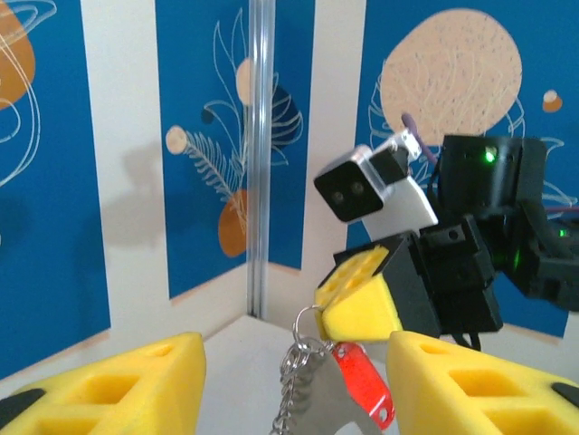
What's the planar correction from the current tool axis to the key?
Right: 3.5 centimetres, down: 8.3 centimetres.
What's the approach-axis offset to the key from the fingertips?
5.6 centimetres.
